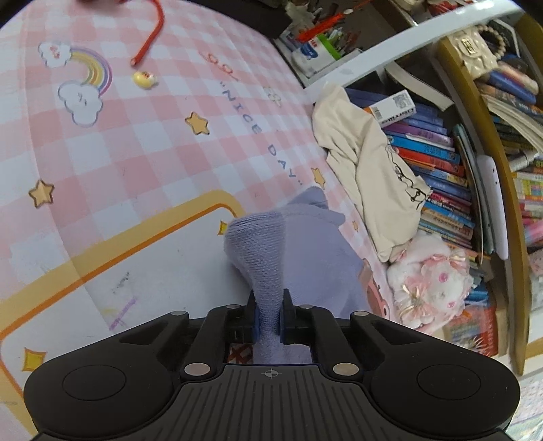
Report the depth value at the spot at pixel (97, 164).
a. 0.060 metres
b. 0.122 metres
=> b.
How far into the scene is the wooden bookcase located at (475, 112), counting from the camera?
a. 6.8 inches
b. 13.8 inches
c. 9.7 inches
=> b.
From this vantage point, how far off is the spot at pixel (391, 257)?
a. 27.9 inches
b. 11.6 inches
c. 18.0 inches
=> c.
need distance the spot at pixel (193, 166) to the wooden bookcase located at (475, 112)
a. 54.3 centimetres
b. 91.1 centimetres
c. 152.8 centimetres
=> a.
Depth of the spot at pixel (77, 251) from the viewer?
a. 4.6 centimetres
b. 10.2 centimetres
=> b.
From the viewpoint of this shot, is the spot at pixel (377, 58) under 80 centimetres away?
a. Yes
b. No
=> a.
